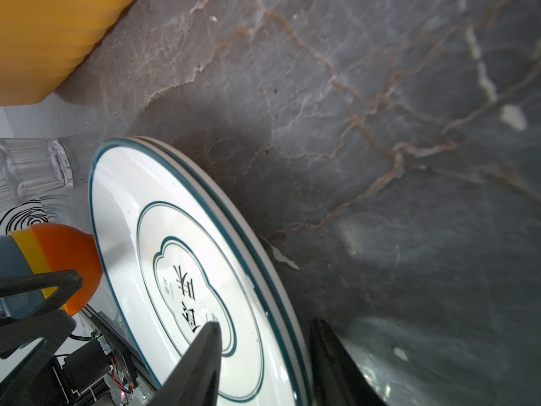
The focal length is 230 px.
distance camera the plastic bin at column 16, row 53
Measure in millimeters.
The plastic bin at column 16, row 53 sits 118 mm from the camera.
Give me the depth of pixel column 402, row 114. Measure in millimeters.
The estimated depth of pixel column 402, row 114 from the camera is 65 mm.
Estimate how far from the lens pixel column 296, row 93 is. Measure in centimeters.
Looking through the camera, pixel column 296, row 93 is about 8.2 cm away.
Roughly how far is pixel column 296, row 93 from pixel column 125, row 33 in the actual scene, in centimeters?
Straight-line distance, pixel column 296, row 93 to pixel column 125, row 33: 12.4 cm.
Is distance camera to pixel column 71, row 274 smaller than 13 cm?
no
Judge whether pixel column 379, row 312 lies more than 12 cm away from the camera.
no
